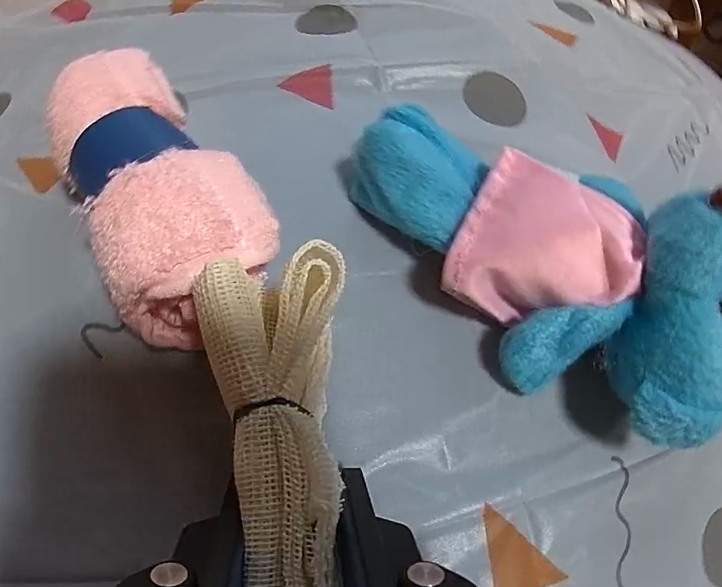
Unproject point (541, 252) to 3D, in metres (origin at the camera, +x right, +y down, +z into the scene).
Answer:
(0.052, -0.013, 0.130)

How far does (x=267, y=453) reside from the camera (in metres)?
0.09

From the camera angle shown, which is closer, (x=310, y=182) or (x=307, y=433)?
(x=307, y=433)

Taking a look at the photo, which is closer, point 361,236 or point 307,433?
point 307,433

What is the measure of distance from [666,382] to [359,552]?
0.10 metres

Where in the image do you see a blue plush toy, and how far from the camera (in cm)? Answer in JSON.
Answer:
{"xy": [616, 272], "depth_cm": 12.5}

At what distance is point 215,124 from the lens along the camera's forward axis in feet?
0.60

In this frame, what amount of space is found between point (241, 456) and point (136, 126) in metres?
0.11

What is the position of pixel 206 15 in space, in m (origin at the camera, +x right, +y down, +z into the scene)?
(-0.077, -0.156, 0.221)

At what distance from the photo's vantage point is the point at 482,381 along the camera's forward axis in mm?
145

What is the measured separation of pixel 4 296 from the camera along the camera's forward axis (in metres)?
0.14

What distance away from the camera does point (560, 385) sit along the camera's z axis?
0.484 ft

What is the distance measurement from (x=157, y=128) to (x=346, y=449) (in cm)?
11.5

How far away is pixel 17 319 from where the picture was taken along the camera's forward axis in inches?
5.31

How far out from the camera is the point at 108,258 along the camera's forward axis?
0.399 feet

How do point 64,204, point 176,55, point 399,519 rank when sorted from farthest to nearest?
point 176,55 > point 64,204 > point 399,519

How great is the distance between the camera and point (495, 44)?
9.22 inches

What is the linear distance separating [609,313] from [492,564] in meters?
0.08

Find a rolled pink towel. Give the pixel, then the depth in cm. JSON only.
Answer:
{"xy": [158, 195], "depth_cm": 12.3}
